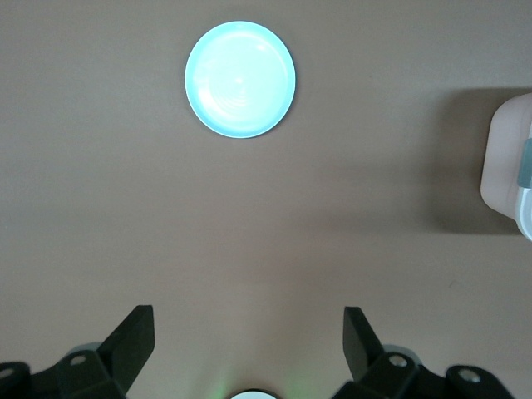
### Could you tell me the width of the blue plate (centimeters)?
18.5 centimetres

